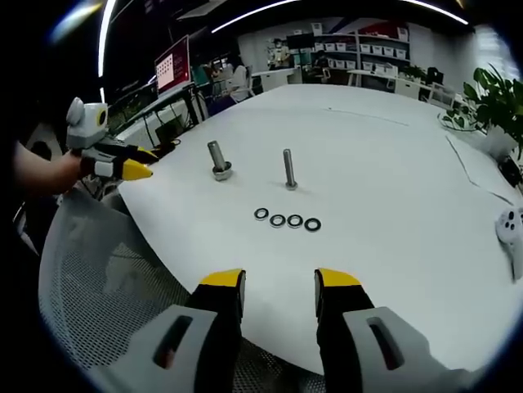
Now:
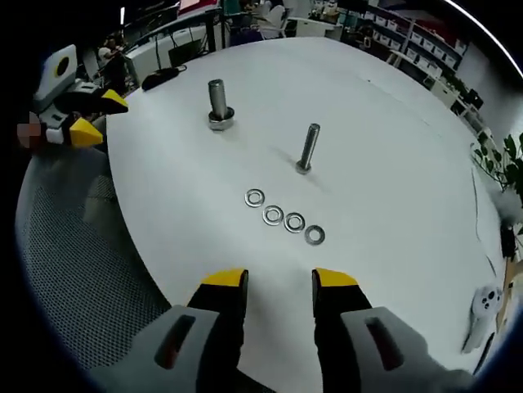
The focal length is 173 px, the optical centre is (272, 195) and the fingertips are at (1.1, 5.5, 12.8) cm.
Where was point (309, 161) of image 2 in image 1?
[293, 179]
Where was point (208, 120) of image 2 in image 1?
[213, 174]
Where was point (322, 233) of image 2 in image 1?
[318, 222]
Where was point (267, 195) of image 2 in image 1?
[270, 209]
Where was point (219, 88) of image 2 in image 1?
[216, 147]
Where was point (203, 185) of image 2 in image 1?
[219, 216]
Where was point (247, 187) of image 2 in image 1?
[254, 209]
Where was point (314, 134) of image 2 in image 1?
[288, 156]
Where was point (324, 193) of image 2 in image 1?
[314, 198]
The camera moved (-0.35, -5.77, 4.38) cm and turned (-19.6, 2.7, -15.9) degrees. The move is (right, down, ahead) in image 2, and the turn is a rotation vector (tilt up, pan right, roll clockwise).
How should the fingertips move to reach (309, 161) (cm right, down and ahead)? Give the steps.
Match in image 1: (293, 179)
Lens distortion: small
With the camera's turn undone = (293, 179) rotated by (19.6, -2.7, 15.9) degrees = (299, 122)
Shift in y = 122 - 161 = -39 px
Pixels from centre = 122 - 195 = -73 px
Depth = (focal length × move down - pixels from centre × move ahead) / shift = (173 × (-5.77) - (-73) × 4.38) / (-39) = (-998.21 - (-319.74)) / (-39) = -678.47 / (-39) = 17.4 cm
Right of the camera = (x - centre x) × depth / focal length = (309 - 272) × 17.4 / 173 = 3.7 cm
Down from the camera = (y - centre y) × depth / focal length = (161 - 195) × 17.4 / 173 = -3.4 cm
From the fingertips = (right, down, depth) - fingertips = (3.7, -3.4, 17.4) - (1.1, 5.5, 12.8) = (2.6, -8.9, 4.6) cm
Between the fingers? no
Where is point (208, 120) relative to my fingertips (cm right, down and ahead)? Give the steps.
Match in image 1: (213, 174)
Lens distortion: too large to triangulate
Depth ≈ 20.2 cm
Right of the camera ≈ -8.4 cm
Down from the camera ≈ -9.8 cm
From the fingertips = (right, down, depth) - fingertips = (-8.4, -9.8, 20.2) - (1.1, 5.5, 12.8) = (-9.5, -15.3, 7.4) cm
Between the fingers? no
